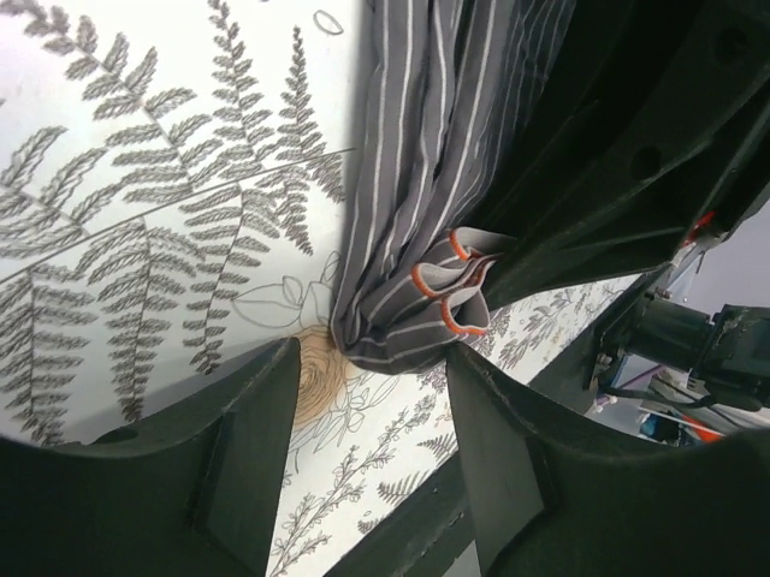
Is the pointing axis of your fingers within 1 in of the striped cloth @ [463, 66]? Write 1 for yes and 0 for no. 0
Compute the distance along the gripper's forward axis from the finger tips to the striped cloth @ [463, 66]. About 69 mm
